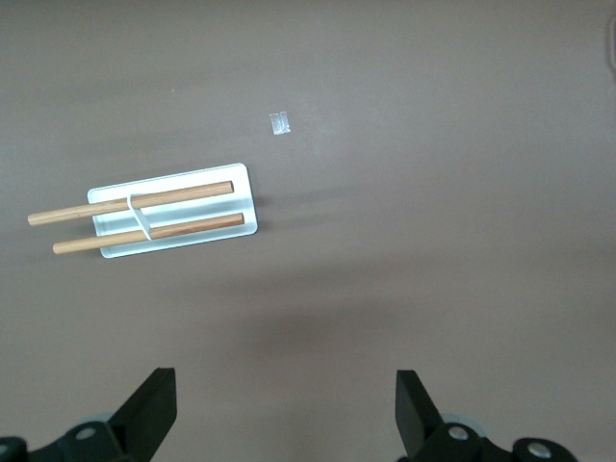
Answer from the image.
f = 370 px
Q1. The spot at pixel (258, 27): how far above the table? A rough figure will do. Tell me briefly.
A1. The spot at pixel (258, 27) is 0 centimetres above the table.

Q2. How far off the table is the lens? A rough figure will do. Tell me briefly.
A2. The camera is 56 centimetres above the table.

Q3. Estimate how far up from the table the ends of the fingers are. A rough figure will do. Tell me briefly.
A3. To bring its tips level with the table, the hand must descend 40 centimetres.

